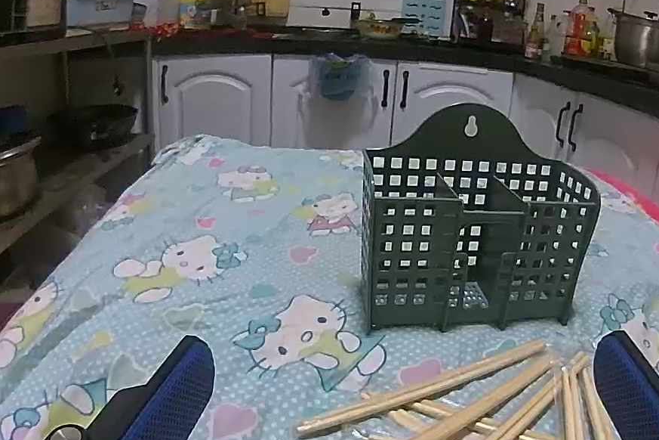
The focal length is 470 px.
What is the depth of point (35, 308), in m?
0.300
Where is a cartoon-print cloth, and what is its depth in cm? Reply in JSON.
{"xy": [236, 245], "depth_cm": 44.6}
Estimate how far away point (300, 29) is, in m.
1.854
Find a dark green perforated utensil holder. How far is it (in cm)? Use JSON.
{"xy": [479, 228], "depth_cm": 35.5}
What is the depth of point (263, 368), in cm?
28.9
